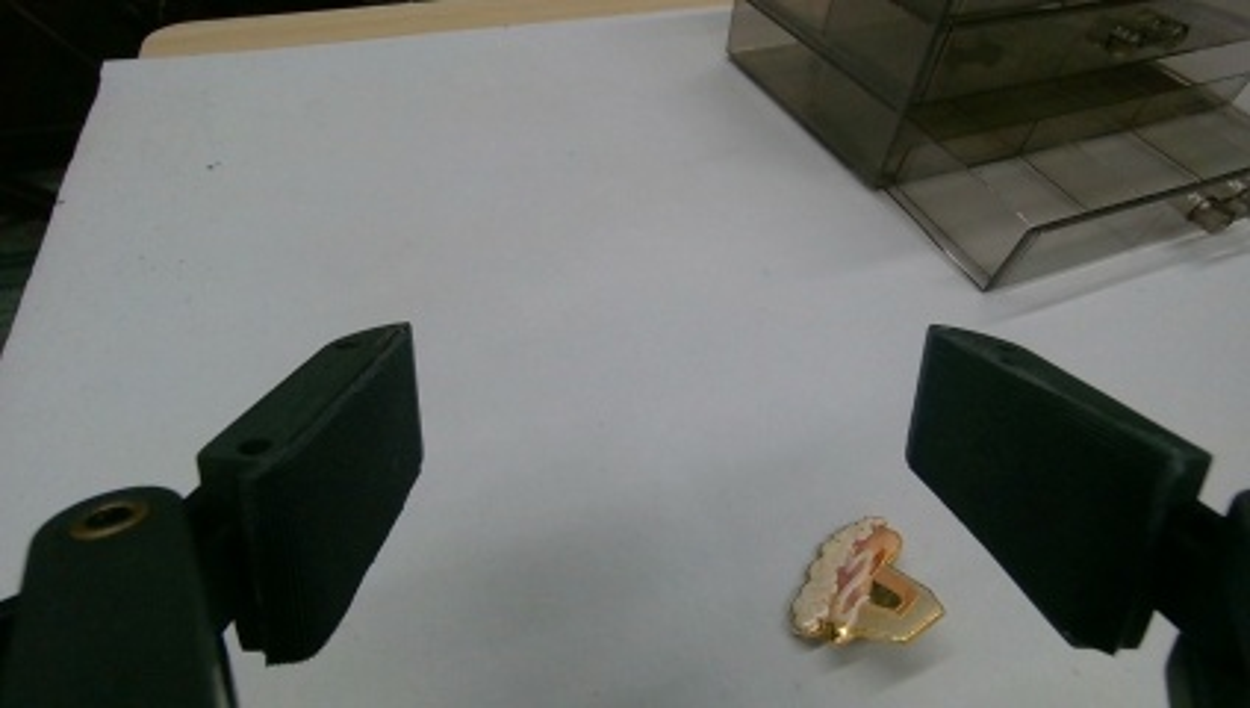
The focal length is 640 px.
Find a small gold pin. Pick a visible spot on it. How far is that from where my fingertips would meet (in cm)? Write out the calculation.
Where the fingertips would meet: at (683, 390), depth ≈ 11.2 cm
Small gold pin: at (862, 600), depth ≈ 15.1 cm
Ahead = object depth − fingertip depth = 15.1 − 11.2 = 3.9 cm
Right of the fingertips ≈ 4.6 cm
Down from the fingertips ≈ 5.2 cm
Total distance = √(ahead² + right² + down²) = √(3.9² + 4.6² + 5.2²) = 8.0 cm
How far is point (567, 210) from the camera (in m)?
0.257
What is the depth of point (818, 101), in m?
0.291
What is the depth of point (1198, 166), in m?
0.295
